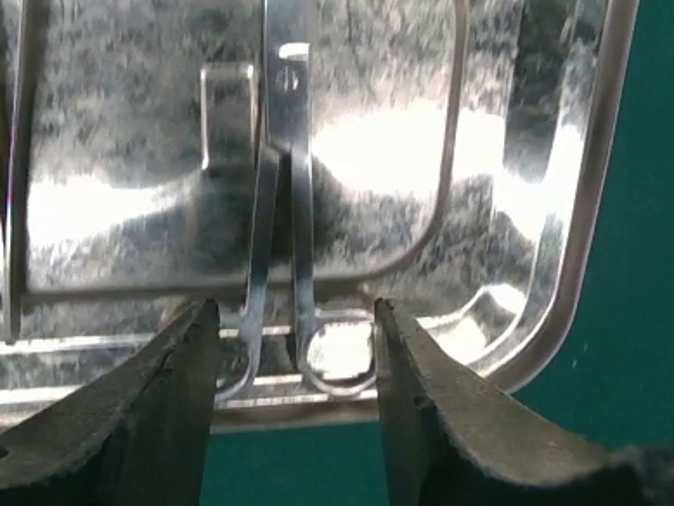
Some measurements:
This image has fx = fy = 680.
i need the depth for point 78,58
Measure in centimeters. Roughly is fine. Around 15 cm.
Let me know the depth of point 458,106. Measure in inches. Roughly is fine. Around 7 in.
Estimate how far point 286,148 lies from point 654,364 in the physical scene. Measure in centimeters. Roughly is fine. Around 14 cm.
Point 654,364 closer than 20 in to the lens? Yes.
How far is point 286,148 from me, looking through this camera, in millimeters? Around 163 mm.
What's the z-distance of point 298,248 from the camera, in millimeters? Around 175 mm.
